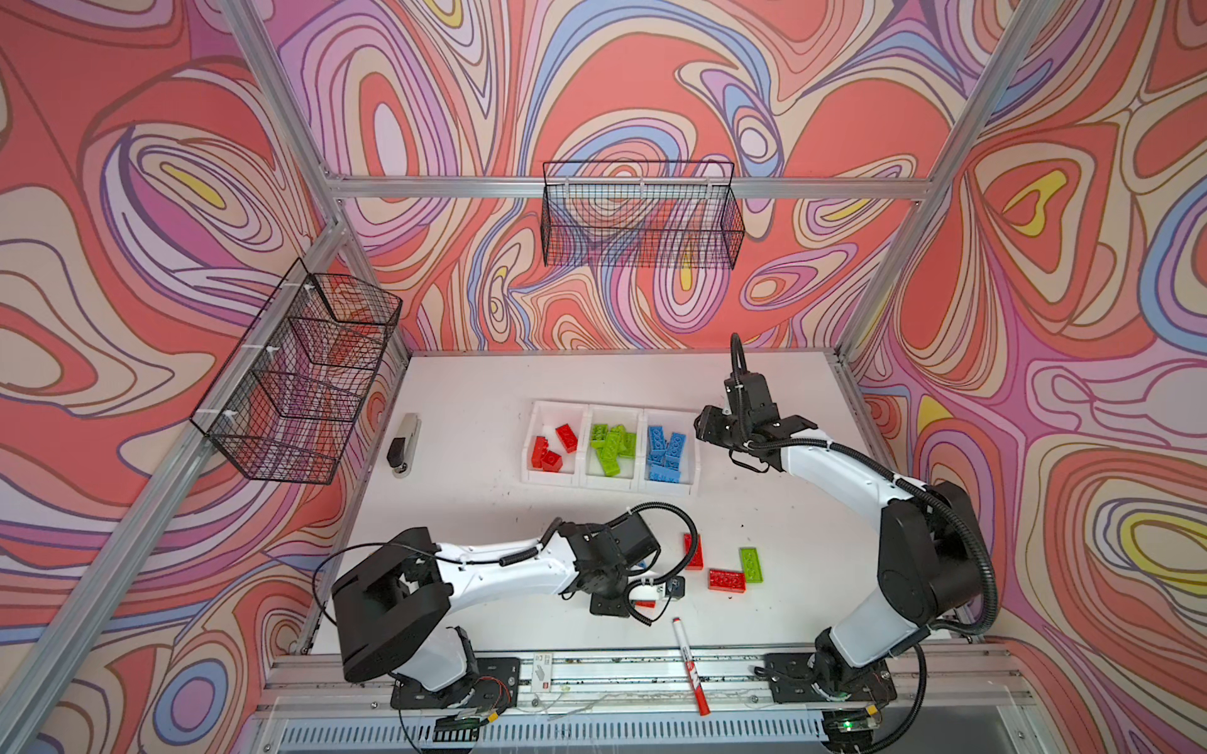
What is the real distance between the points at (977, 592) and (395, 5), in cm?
112.1
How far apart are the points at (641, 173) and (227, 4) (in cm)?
69.8
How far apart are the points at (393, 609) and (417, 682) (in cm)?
24.7
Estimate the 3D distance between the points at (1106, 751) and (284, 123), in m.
1.582
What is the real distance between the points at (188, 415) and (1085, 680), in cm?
126.7
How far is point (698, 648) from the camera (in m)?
0.789
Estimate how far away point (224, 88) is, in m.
0.698
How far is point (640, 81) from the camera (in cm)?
82.0
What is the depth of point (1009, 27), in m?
0.744
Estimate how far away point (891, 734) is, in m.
0.703
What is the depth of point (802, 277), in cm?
111.9
